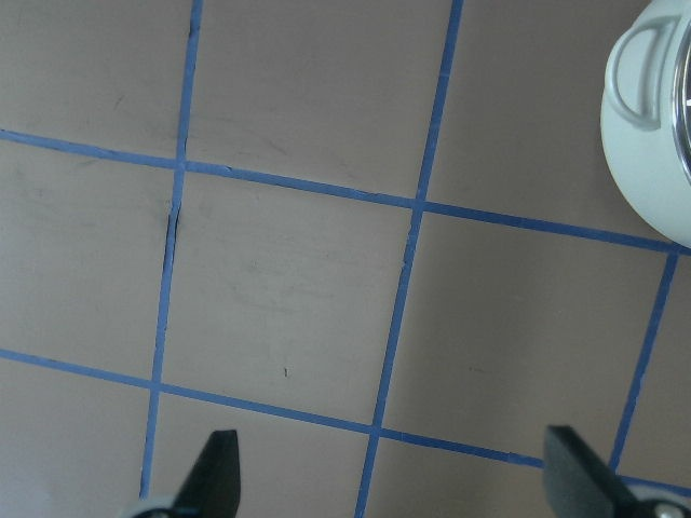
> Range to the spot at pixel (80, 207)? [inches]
Roughly 20.3 in from the viewpoint.
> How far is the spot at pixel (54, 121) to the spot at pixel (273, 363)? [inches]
13.1 in or so.
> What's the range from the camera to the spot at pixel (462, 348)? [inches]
The camera is 19.6 in from the spot at pixel (462, 348).
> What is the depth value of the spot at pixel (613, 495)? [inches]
4.3 in from the camera.
